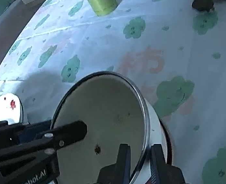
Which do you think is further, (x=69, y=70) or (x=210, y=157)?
(x=69, y=70)

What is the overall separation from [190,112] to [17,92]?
39.9 centimetres

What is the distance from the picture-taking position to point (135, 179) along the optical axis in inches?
4.45

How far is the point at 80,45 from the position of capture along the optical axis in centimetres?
42.3

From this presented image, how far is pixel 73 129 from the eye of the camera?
0.174 meters

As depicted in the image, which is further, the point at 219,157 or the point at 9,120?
the point at 9,120

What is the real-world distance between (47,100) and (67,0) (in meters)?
0.428

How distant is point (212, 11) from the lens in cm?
30.7

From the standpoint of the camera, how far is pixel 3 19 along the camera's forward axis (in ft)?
15.049

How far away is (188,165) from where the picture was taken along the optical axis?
19.9 cm

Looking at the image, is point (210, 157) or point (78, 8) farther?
point (78, 8)

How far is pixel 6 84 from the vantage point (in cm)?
50.9

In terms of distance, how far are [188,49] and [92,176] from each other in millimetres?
229

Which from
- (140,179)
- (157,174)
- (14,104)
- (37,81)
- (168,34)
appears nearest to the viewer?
(157,174)

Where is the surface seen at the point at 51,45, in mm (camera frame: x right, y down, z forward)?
(-162, -119, 489)

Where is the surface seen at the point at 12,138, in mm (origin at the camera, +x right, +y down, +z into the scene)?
(-94, 42, 165)

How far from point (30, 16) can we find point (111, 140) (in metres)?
3.834

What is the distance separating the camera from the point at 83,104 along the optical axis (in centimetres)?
18.4

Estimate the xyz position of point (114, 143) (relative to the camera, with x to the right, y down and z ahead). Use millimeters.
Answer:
(1, 46, 174)

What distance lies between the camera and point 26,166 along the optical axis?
0.335 ft

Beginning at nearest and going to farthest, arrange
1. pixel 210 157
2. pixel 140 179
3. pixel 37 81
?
pixel 140 179, pixel 210 157, pixel 37 81

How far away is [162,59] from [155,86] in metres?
0.049

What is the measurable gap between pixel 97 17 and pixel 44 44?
0.554 ft
